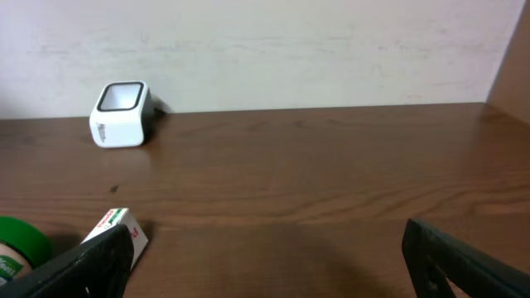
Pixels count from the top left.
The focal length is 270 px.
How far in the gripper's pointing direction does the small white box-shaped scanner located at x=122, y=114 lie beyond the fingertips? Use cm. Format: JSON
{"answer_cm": 36.8}

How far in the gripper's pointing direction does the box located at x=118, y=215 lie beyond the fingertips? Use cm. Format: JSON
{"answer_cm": 14.0}

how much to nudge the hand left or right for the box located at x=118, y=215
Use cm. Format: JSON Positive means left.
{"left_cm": 14.3}

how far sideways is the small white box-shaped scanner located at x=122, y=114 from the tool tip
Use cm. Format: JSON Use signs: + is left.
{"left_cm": 24.4}

